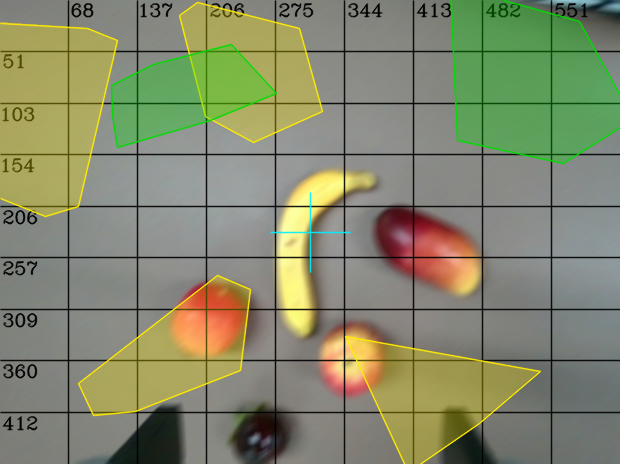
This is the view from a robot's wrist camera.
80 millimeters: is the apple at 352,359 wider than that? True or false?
false
